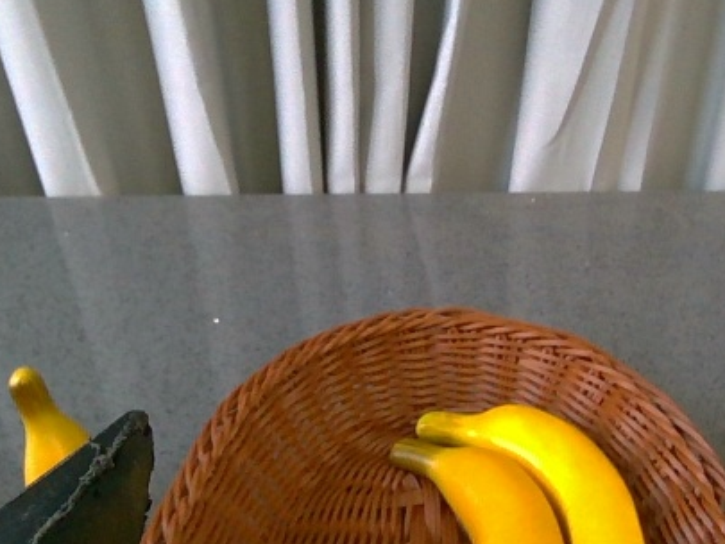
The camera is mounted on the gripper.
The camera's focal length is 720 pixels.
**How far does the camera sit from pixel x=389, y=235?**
That's 61.8 cm.

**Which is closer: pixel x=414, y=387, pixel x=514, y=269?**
It's pixel x=414, y=387.

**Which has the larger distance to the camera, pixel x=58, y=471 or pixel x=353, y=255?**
The farther one is pixel x=353, y=255.

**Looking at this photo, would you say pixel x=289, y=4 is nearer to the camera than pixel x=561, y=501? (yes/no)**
no

